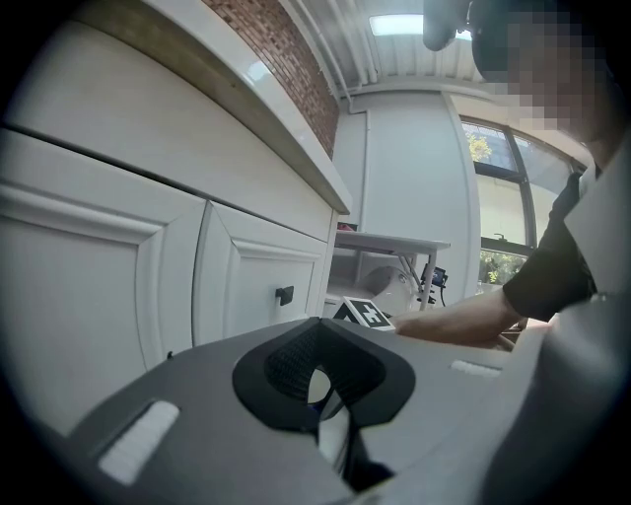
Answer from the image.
The camera is separated from the spot at pixel (310, 210) by 0.262 m.
Comparing the spot at pixel (230, 262) and the spot at pixel (188, 169), the more distant object is the spot at pixel (230, 262).
From the viewpoint of this photo, the spot at pixel (441, 201) is 0.833 m away.
The 3D distance between the spot at pixel (441, 201) and the spot at pixel (416, 172) comes to 0.288 m.
The z-distance from the camera to the spot at pixel (250, 165) is 0.142 m.
The photo places the spot at pixel (307, 222) at a depth of 0.261 m.
